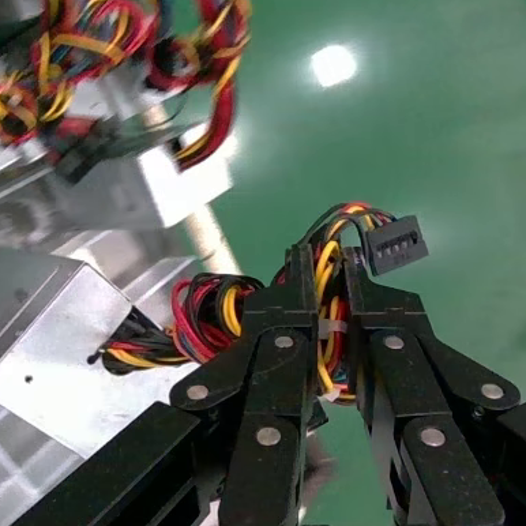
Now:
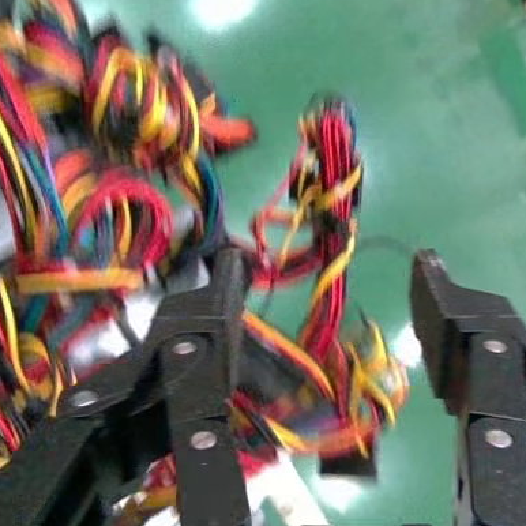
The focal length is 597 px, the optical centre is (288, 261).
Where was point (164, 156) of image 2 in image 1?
out of view
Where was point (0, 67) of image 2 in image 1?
out of view
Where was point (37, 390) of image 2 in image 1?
[50, 87]
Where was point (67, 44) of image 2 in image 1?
out of view
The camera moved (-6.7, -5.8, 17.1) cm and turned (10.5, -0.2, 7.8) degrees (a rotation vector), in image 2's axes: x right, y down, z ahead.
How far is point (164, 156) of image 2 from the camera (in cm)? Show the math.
Match in image 1: out of view, so can't triangulate
Depth: about 24.5 cm
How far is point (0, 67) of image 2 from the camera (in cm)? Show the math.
Match in image 1: out of view, so can't triangulate
Depth: about 20.8 cm
